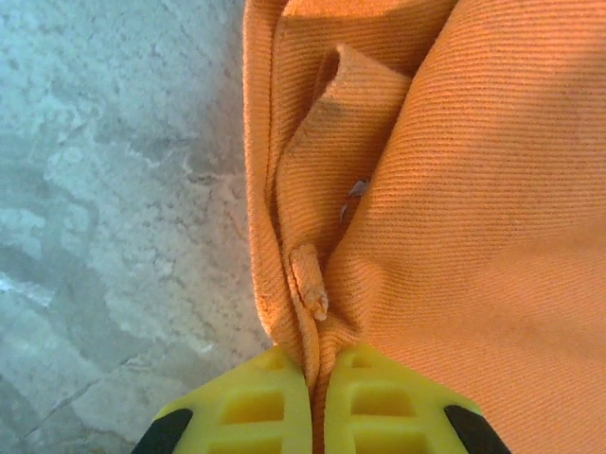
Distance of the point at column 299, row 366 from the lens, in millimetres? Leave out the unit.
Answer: 78
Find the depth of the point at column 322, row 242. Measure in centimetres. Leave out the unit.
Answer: 10
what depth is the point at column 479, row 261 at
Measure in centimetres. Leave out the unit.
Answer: 10
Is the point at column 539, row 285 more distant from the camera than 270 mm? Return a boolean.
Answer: False
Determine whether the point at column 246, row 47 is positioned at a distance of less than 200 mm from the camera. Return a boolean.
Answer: True
